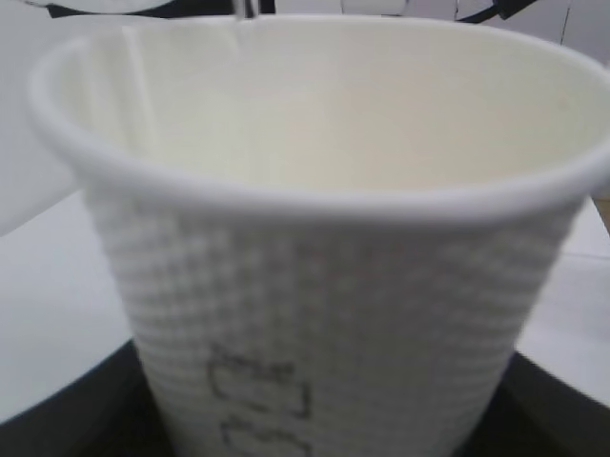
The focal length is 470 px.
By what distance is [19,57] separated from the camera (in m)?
0.474

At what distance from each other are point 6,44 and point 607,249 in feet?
2.024

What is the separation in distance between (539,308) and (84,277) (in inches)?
15.42

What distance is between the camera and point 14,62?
470 mm

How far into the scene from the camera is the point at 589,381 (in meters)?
0.320

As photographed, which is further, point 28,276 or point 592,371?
point 28,276

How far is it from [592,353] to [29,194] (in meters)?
0.555

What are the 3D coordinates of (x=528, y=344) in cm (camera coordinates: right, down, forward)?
(16.6, 9.7, 35.1)

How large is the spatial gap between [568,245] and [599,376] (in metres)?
0.174

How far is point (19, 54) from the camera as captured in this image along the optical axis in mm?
474

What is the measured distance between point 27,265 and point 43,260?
0.014 meters

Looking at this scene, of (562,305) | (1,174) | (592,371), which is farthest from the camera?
(1,174)

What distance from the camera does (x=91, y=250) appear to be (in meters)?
0.464

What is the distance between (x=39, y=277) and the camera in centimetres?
42.6

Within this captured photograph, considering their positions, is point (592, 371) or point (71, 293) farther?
point (71, 293)

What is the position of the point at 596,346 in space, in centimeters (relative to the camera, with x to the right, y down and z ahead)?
(21.5, 9.8, 34.9)

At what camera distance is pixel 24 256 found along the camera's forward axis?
45.6 centimetres

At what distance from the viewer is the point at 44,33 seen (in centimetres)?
49.4

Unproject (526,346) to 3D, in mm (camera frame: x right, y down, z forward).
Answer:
(164, 98, 349)

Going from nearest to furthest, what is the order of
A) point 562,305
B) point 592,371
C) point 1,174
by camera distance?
point 592,371 < point 562,305 < point 1,174

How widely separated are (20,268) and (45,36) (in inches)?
9.62

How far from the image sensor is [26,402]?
30.7cm

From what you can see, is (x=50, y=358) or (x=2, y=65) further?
(x=2, y=65)
